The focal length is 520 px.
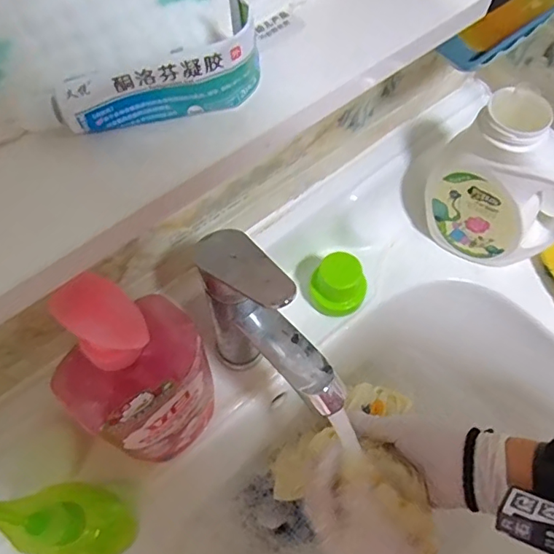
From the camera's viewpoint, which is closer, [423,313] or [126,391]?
[126,391]

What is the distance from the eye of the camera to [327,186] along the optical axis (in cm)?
54.0

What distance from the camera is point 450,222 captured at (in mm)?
560

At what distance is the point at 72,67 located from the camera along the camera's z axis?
0.202 m

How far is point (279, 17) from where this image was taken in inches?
9.05

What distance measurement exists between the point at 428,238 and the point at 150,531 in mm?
432

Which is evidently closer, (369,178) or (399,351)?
(369,178)

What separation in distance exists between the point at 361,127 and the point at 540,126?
16.1 centimetres

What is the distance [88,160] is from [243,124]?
2.40 inches

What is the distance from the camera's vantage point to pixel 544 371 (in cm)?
57.6

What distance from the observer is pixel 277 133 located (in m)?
0.211

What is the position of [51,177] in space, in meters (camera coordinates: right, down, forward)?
(-0.084, -0.037, 0.195)

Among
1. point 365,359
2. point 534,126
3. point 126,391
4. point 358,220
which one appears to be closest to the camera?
point 126,391

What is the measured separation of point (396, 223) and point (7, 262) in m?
0.480

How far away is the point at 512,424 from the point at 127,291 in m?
0.454

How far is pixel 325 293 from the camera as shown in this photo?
530mm

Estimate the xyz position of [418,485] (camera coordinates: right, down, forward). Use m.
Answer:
(0.120, 0.177, 0.443)

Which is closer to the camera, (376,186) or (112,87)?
(112,87)

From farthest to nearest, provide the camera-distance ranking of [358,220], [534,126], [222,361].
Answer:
[358,220] > [222,361] > [534,126]

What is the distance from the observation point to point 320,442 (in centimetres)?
49.6

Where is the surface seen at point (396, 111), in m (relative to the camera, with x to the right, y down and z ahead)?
(0.125, -0.173, 0.543)

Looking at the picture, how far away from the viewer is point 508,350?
0.592 meters

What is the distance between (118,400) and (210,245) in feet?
0.415
